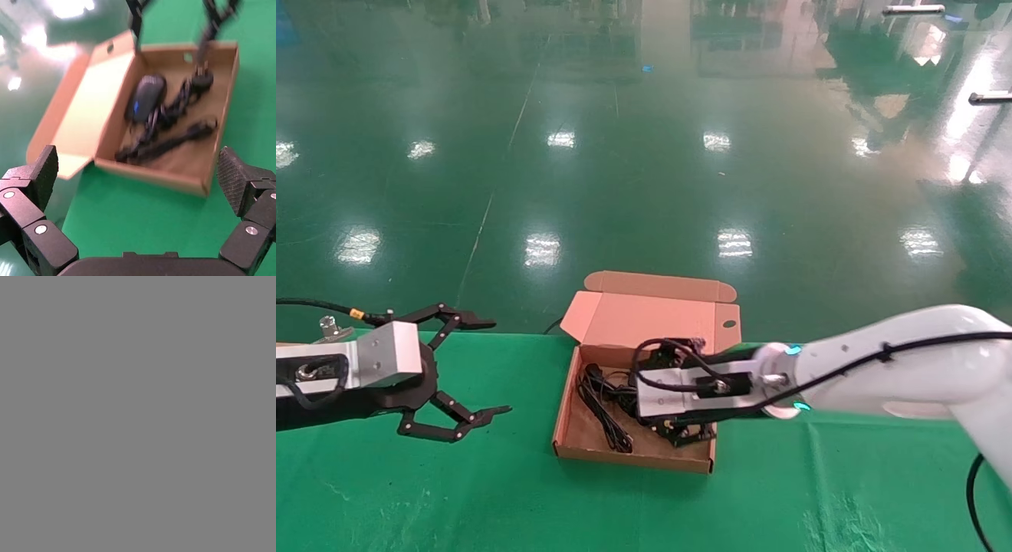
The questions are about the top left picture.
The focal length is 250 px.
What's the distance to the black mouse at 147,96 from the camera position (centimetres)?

The camera is 45.2 cm from the black mouse at 147,96.

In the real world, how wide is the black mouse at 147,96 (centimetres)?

Best guess: 5.3 cm.

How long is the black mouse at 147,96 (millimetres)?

Around 100 mm long.

